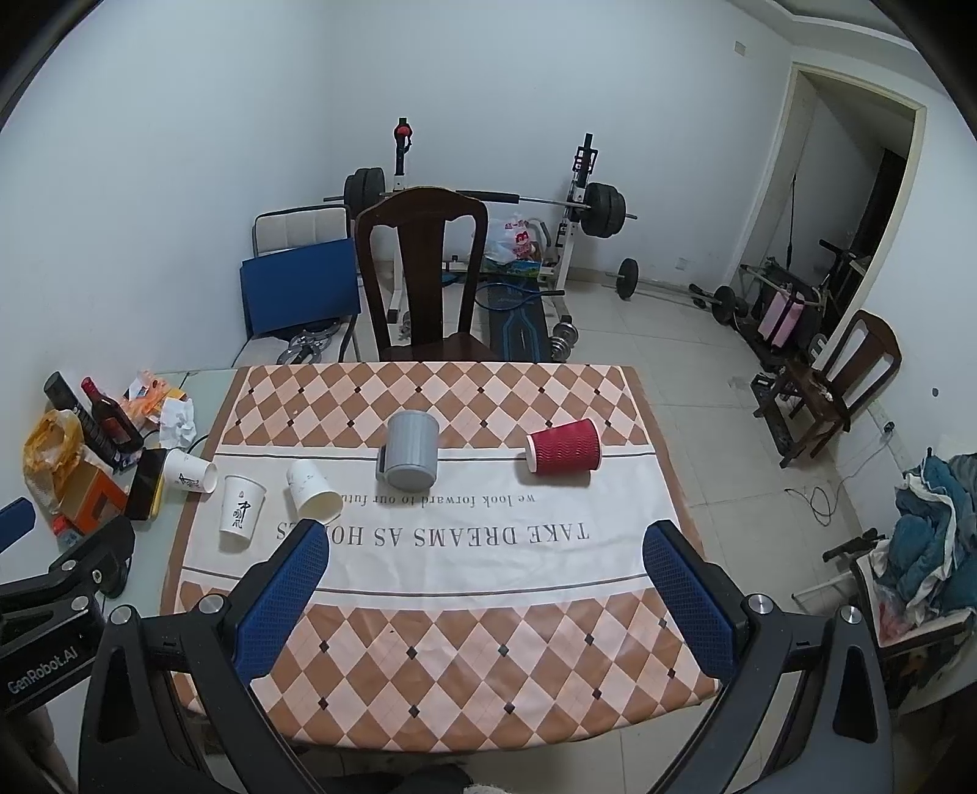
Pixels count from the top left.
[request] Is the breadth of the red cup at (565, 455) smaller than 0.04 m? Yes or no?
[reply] no
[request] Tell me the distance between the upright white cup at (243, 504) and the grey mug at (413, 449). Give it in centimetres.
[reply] 28.5 cm
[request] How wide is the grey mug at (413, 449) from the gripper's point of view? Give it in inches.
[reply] 3.3 in
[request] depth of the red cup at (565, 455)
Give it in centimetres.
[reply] 59.0 cm
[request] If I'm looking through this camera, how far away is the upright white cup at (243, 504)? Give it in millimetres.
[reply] 476 mm
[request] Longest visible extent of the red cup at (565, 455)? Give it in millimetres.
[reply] 125 mm
